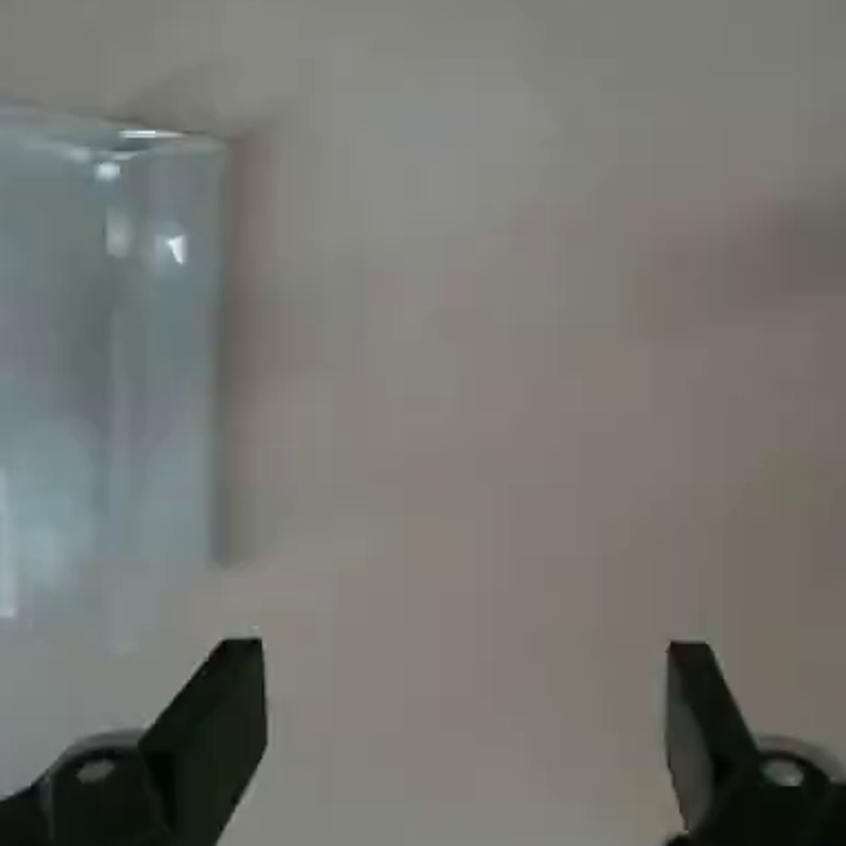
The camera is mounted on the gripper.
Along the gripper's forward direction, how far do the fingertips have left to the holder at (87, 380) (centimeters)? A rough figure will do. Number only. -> 29
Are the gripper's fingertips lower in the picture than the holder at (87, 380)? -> yes
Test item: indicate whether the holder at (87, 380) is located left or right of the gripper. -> left
